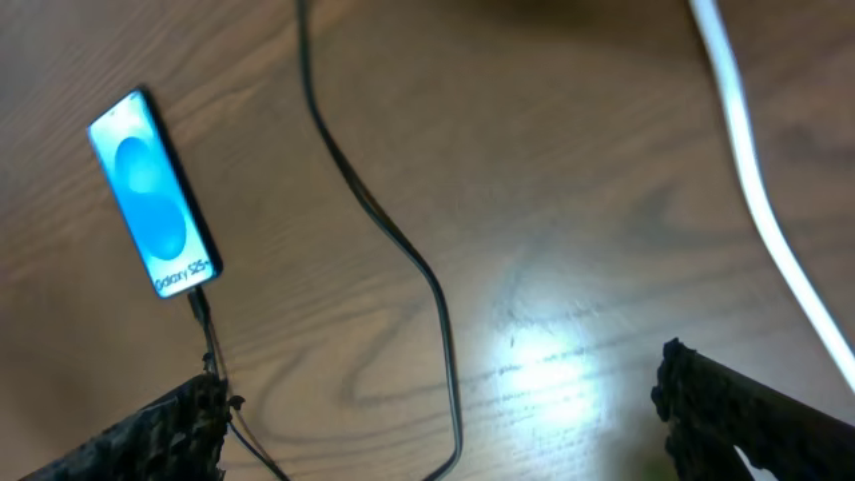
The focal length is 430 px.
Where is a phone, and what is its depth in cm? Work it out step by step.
Pixel: (131, 146)
Edges: (114, 105), (192, 284)
Size in pixels = sqrt((192 - 114)^2 + (284 - 105)^2) = 195 px
Physical size: about 15.2 cm
Distance from the camera = focal length * physical size / size in pixels = 430 * 15.2 / 195 = 33.5 cm
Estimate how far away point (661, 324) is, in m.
0.241
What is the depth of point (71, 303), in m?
0.417
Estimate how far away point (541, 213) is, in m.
0.252
